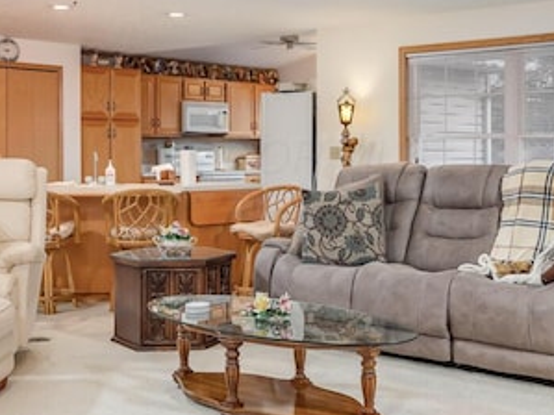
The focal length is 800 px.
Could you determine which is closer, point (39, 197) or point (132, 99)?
point (39, 197)

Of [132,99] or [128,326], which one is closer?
[128,326]

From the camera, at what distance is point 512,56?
6.14 m

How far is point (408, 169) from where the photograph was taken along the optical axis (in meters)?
4.83

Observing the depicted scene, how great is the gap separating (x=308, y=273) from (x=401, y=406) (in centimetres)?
123

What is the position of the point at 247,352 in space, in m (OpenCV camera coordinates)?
(-0.16, 0.79, 4.43)

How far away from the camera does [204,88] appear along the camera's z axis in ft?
31.7

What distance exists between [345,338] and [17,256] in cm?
192

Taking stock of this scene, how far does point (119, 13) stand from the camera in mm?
6408

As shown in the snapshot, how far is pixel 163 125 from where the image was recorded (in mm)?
9245

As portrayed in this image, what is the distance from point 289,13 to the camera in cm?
641

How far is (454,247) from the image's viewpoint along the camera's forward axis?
4.44 meters

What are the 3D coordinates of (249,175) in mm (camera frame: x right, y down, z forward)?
(-327, -393, 9586)

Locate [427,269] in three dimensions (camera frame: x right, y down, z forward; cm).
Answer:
(84, 35, 449)

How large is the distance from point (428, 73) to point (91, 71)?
368 cm

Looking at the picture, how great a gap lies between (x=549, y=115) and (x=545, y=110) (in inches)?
2.1

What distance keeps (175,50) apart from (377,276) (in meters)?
5.35

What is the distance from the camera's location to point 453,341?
156 inches

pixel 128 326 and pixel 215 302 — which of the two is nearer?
pixel 215 302

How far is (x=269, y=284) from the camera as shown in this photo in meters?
4.70

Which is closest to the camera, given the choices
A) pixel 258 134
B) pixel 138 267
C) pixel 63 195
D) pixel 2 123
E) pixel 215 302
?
pixel 215 302

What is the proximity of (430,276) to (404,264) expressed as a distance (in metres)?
0.57

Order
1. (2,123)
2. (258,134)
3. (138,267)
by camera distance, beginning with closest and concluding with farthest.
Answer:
(138,267)
(2,123)
(258,134)
